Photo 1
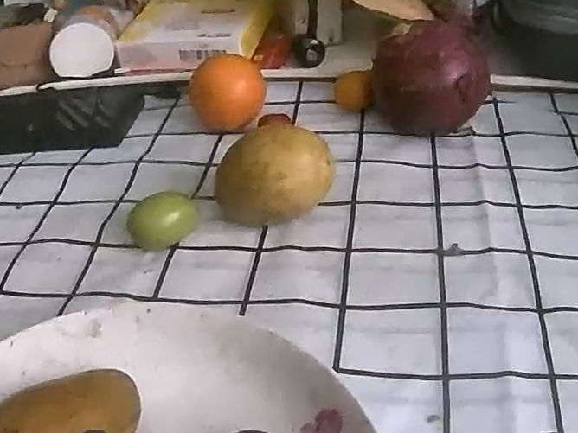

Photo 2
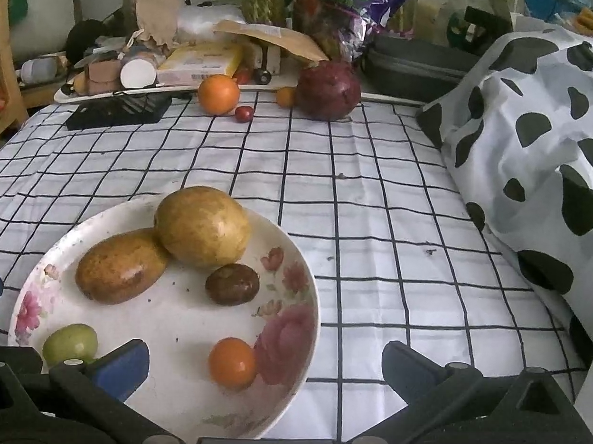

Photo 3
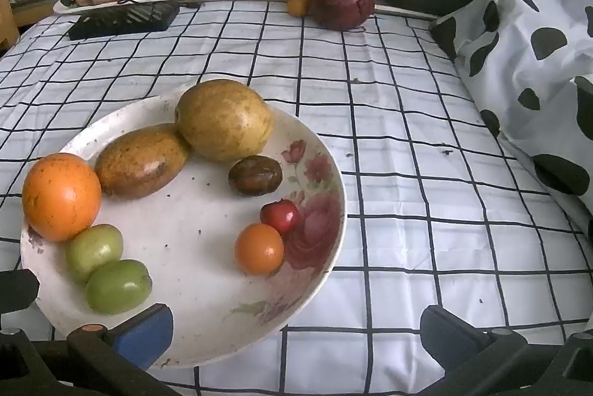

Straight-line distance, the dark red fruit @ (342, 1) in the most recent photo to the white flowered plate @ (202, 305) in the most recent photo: 35 cm.
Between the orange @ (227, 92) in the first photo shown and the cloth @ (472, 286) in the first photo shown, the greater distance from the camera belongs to the orange.
